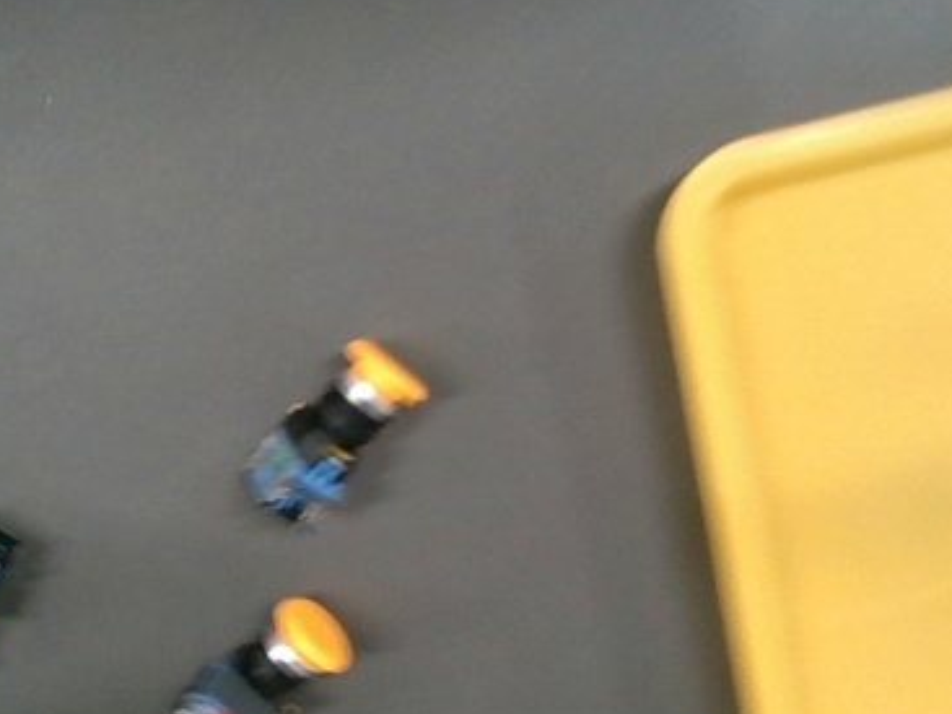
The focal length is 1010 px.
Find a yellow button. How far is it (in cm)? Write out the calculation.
Position in the image: (304, 624)
Edge pixels: (280, 601), (348, 669)
Size in the image = √((348 − 280)² + (669 − 601)²) = 96 px
True size ≈ 4.3 cm
Distance from the camera = focal length × true size ÷ size in the image = 1010 × 4.3 ÷ 96 = 45.2 cm
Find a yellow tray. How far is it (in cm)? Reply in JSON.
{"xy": [945, 299], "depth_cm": 42.7}
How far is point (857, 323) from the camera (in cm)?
42.9
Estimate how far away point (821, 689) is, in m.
0.462
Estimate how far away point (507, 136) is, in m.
0.422
